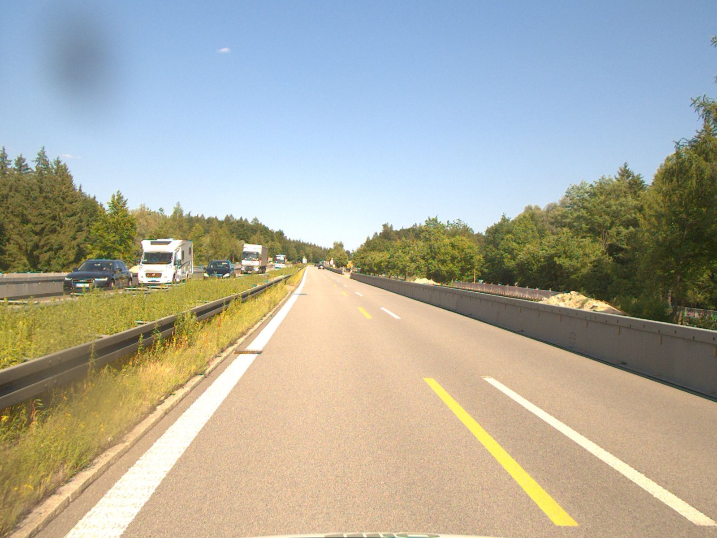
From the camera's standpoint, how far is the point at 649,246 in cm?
2648

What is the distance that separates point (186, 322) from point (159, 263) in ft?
108

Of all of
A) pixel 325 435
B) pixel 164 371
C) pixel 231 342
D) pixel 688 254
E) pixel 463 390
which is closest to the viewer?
pixel 325 435

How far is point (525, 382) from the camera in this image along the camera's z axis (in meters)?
9.92

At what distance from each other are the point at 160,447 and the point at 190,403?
202 centimetres

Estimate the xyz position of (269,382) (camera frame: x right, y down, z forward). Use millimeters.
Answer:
(-1210, 1459, 9786)

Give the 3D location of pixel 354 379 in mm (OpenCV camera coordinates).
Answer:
(-55, 1465, 10128)

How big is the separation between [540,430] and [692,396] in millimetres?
3000

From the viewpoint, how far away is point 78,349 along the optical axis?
6724 millimetres

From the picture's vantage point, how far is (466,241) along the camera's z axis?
68417mm

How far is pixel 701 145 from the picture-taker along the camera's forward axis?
20.8 m

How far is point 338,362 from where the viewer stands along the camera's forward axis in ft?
39.0

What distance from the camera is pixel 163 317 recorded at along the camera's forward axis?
35.5 feet

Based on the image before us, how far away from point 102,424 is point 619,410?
5.47 meters

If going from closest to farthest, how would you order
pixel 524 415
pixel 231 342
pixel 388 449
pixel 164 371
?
pixel 388 449
pixel 524 415
pixel 164 371
pixel 231 342

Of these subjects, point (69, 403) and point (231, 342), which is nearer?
point (69, 403)

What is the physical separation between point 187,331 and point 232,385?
221cm

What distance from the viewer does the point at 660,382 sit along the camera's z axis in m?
10.0

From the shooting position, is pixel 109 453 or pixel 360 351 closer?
pixel 109 453

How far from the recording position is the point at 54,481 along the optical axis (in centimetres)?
453

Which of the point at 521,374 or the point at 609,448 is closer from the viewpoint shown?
the point at 609,448

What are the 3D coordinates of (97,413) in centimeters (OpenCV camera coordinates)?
(-230, 122, 634)

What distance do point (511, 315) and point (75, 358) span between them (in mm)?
14006
